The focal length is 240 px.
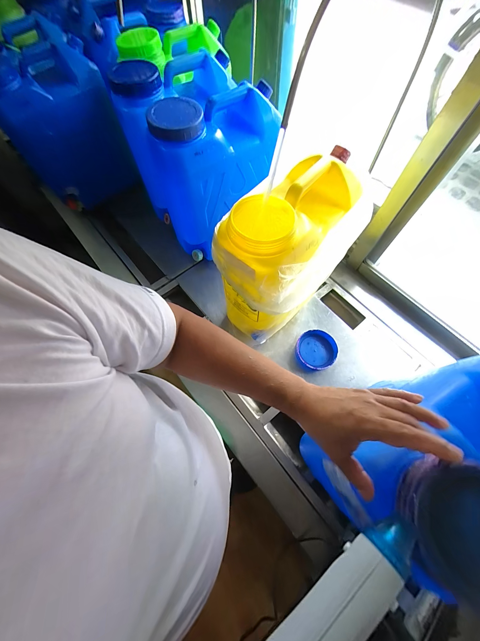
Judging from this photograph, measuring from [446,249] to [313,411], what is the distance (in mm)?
1309

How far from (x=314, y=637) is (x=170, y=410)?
0.238 meters

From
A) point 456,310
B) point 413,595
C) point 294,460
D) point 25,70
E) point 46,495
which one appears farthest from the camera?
point 456,310

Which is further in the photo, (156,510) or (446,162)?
(446,162)

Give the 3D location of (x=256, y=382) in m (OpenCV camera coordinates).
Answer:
(0.022, 0.081, 0.316)

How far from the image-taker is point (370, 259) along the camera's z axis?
76.0 cm

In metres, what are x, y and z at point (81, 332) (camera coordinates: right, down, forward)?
(-0.119, 0.009, 0.181)

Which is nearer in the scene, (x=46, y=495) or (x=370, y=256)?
(x=46, y=495)

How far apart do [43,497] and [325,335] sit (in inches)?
27.32

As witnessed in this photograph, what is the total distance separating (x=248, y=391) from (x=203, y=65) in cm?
81.3

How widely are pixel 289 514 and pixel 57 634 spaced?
1.811 ft

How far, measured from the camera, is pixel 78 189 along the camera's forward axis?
87.9 centimetres

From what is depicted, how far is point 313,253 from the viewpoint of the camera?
45.1 centimetres

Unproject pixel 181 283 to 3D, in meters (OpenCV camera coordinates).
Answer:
(-0.204, -0.127, 0.837)

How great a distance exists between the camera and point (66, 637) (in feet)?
0.477

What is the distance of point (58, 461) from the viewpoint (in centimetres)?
15.1

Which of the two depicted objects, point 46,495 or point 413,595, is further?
point 413,595

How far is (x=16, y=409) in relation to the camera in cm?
13.8

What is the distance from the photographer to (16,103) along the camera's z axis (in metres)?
0.692

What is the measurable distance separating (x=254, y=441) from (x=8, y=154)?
1.463 m

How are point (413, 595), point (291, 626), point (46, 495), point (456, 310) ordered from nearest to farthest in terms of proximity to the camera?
point (46, 495) → point (291, 626) → point (413, 595) → point (456, 310)

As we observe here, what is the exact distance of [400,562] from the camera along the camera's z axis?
204 millimetres

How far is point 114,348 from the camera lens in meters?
0.222
